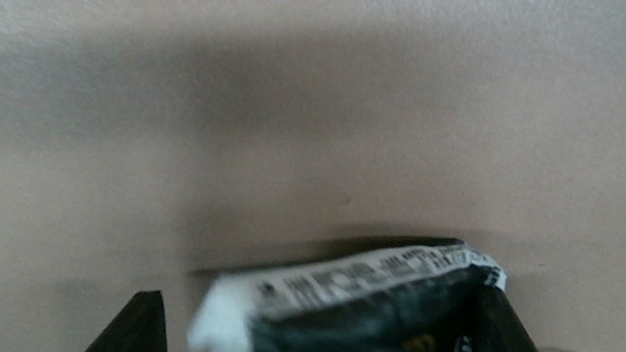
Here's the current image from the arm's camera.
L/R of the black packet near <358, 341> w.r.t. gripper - Right
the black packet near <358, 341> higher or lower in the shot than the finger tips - Lower
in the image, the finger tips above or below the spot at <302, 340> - Above
